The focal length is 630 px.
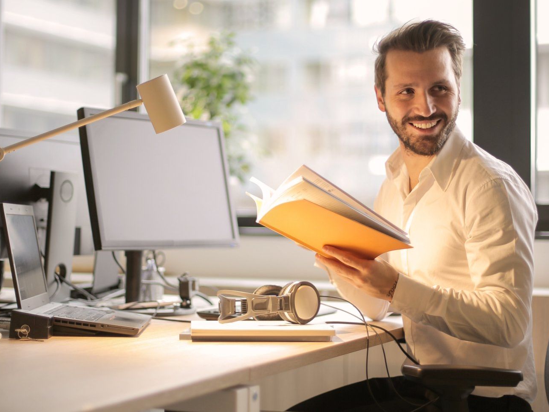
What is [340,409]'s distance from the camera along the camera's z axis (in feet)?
4.74

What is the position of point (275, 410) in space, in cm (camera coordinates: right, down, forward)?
(0, 77, 236)

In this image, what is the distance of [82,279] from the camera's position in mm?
2611

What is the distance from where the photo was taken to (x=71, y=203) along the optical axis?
1.87 meters

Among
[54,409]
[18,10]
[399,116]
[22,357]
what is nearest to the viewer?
[54,409]

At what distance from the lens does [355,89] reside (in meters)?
2.80

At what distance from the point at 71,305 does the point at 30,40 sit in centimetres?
237

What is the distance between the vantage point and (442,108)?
5.24 feet

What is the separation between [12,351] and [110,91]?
7.54 feet

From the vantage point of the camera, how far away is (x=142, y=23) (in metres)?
3.18

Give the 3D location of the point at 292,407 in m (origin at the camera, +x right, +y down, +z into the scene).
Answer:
(0.04, 0.48, 1.48)

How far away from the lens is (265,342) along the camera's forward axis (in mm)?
1264

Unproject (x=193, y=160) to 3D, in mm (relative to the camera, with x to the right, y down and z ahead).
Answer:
(-237, -134, 1861)

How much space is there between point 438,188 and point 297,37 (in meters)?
1.62

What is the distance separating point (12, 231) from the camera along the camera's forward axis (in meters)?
1.45

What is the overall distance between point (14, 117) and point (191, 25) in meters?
1.17

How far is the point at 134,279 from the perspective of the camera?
6.06 ft

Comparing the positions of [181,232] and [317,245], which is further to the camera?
[181,232]

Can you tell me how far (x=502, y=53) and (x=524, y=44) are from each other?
0.08 m

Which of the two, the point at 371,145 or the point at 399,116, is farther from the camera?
the point at 371,145

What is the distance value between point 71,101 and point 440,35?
2372 mm

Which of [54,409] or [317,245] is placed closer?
[54,409]

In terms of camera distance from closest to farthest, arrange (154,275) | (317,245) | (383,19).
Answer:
(317,245), (154,275), (383,19)
